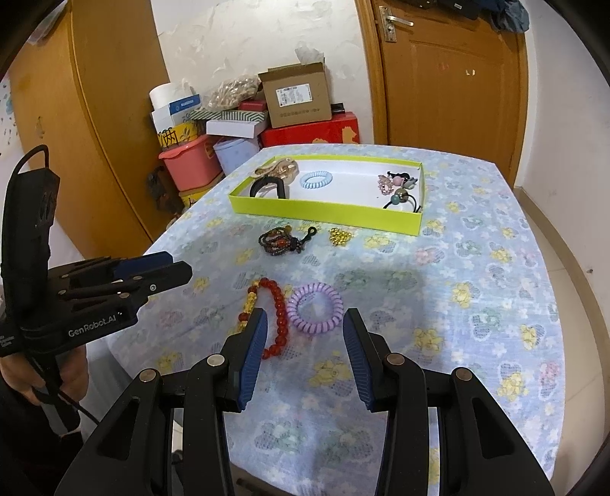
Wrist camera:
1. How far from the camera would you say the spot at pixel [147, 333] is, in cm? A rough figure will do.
22 cm
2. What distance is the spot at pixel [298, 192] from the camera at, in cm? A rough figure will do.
36 cm
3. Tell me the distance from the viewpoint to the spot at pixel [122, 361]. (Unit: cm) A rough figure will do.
19 cm
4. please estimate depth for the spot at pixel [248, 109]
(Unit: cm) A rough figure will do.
75 cm
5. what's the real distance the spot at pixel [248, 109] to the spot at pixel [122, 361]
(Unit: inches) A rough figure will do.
35 in
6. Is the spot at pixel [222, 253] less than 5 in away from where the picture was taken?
No
